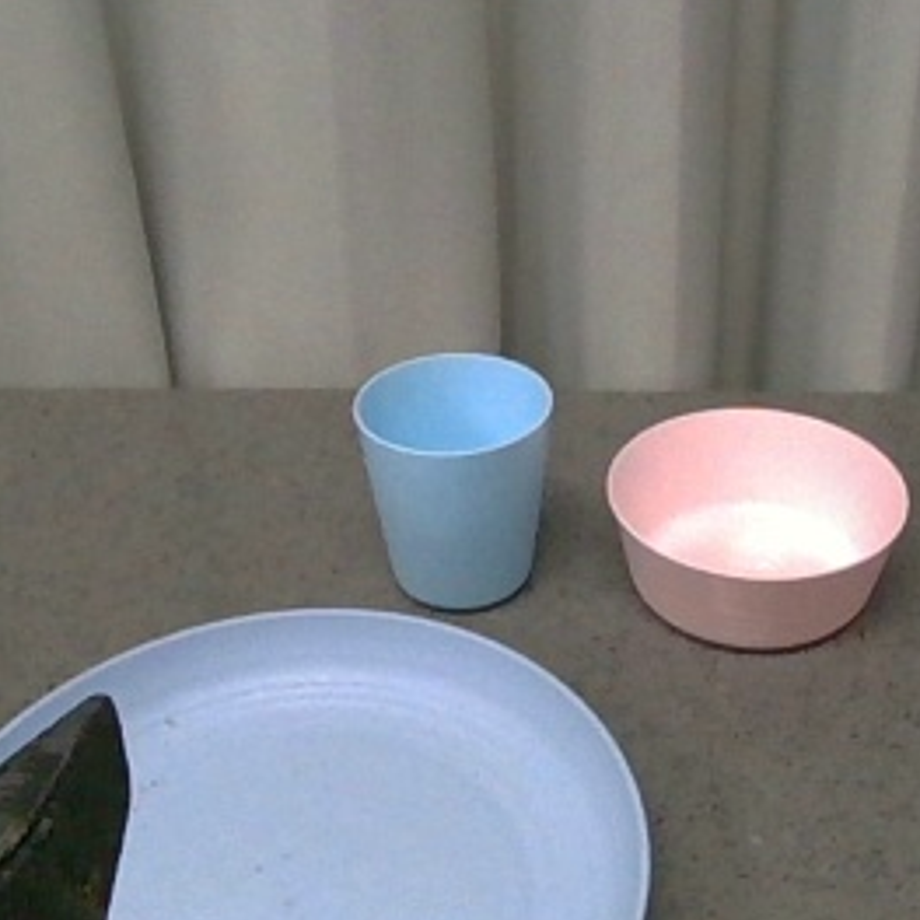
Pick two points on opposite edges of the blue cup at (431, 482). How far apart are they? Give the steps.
True size ≈ 6.7 cm
Edges: (369, 482), (543, 482)
Apparent size = 543 - 369 = 174 px
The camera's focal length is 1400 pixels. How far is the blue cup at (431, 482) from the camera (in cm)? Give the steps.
Distance from the camera = focal length * true size / apparent size = 1400 * 6.7 / 174 = 53.9 cm
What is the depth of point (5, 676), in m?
0.53
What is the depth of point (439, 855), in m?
0.44
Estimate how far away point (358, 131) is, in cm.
63.4
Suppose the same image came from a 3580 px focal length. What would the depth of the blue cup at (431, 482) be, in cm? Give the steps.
Distance from the camera = focal length * true size / apparent size = 3580 * 6.7 / 174 = 137.9 cm
